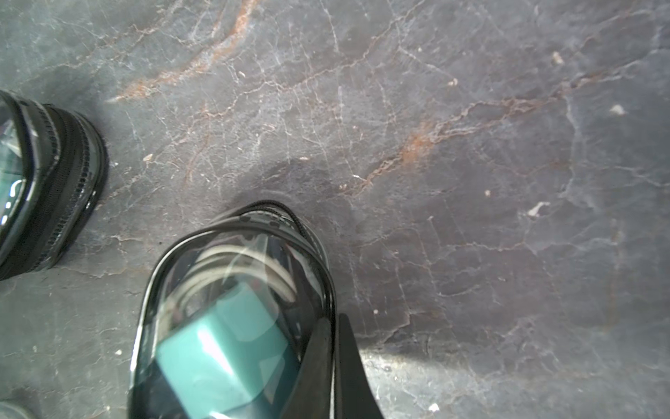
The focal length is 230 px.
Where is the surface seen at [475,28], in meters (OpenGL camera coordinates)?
(0.066, 0.073, -0.105)

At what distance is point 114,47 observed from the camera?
14.5 cm

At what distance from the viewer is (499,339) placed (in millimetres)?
103

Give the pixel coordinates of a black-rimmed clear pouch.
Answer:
(231, 308)

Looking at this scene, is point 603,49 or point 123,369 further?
point 123,369

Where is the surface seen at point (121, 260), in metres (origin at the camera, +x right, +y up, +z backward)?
(-0.129, -0.033, -0.145)

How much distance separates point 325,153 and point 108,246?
14.7 centimetres

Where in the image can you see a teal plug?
(224, 348)

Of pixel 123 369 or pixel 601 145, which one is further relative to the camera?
pixel 123 369

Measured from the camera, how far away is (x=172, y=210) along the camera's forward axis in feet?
0.449

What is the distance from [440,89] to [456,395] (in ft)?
0.428

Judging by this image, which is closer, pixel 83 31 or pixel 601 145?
pixel 601 145

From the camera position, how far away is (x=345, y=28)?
0.116 m

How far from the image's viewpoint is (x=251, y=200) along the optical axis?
12.7 cm

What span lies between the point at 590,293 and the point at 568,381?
36 mm

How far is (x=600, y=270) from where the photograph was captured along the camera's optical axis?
3.78 inches

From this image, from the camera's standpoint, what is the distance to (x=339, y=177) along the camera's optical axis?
0.385 ft

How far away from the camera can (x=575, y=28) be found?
0.320 feet
